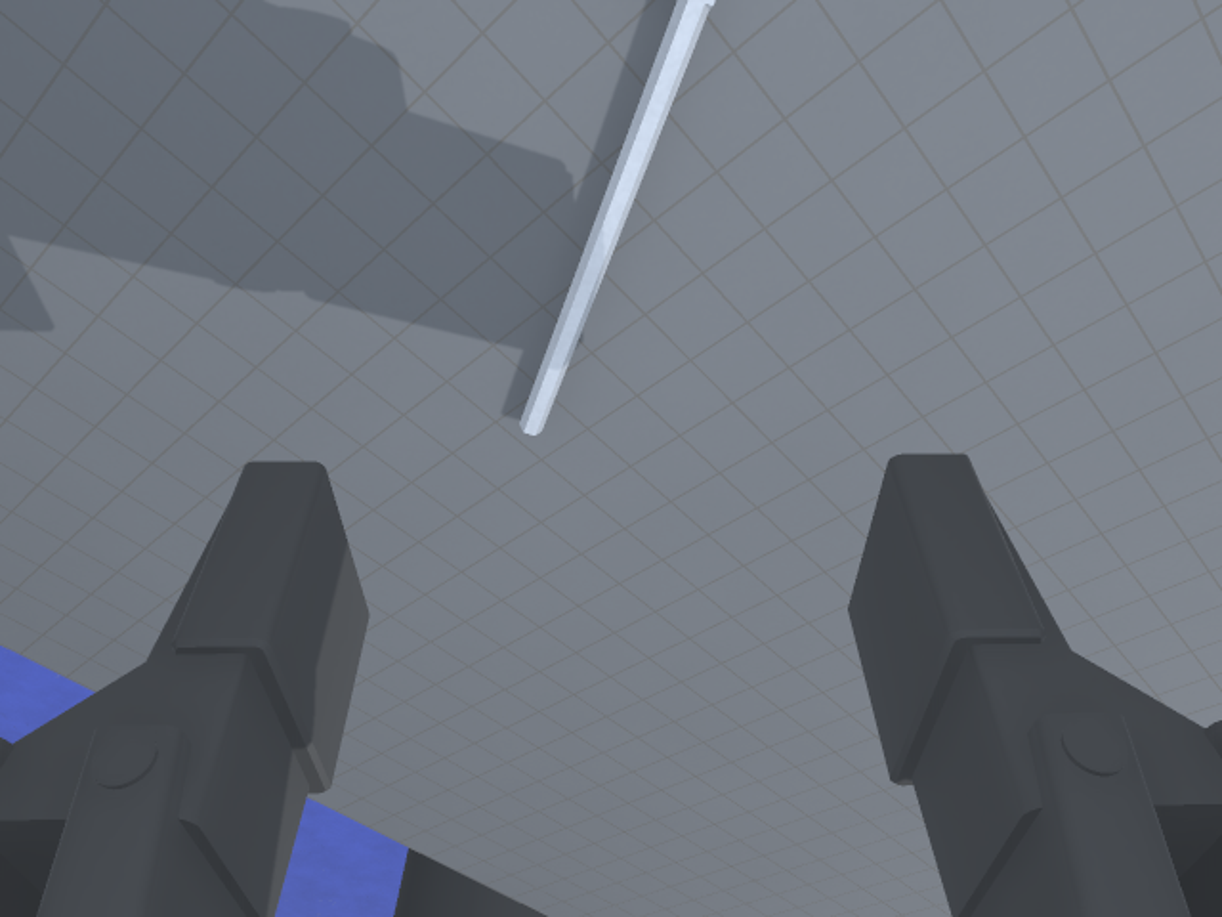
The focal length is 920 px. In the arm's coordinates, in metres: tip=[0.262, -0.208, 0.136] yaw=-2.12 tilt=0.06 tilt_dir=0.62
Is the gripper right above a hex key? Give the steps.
Hex key: pixel (617, 203)
Going straight down, the gripper lands at: (621, 345)
Error right in the image: about -0.001 m
Error up in the image: about 0.023 m
Image right, in the arm's axes = (cos(yaw), sin(yaw)) = (cos(-2.12), sin(-2.12)) = (-0.522, -0.853)
Image up, in the arm's axes = (-sin(yaw), cos(yaw)) = (0.853, -0.522)
Move = error right * image right + error up * image up = -0.001 * (-0.522, -0.853) + 0.023 * (0.853, -0.522) = (0.020, -0.011) m
New position = tip + move = (0.262, -0.208) + (0.020, -0.011) = (0.282, -0.219) m
Length of the move = sqrt(0.020^2 + (-0.011)^2) = 0.023 m
Lined up (within 0.02 m)? 0.023 >= 0.02, so no
